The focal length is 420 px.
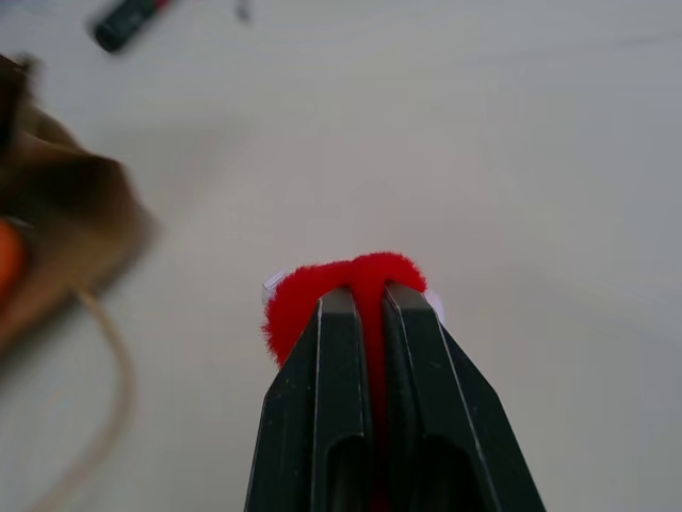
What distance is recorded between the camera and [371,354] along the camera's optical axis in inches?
3.01

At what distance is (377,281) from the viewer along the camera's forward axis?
9.5cm

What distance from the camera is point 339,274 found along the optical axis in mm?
102

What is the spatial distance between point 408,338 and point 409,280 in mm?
33

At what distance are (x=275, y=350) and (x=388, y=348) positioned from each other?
0.042 m

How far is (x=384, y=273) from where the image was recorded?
9.8 cm

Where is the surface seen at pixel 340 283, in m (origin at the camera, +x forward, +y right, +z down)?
(0.099, 0.001, 0.007)

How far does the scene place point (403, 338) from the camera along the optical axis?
69mm

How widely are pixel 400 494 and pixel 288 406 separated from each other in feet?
0.070

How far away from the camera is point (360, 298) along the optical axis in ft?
0.295

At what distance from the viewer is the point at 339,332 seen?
70mm

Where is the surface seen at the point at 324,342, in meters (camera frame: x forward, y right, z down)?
(0.068, -0.002, 0.014)

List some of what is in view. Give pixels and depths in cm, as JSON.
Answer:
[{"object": "red plush toy", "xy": [352, 278], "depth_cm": 9.8}]

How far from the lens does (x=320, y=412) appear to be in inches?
2.27
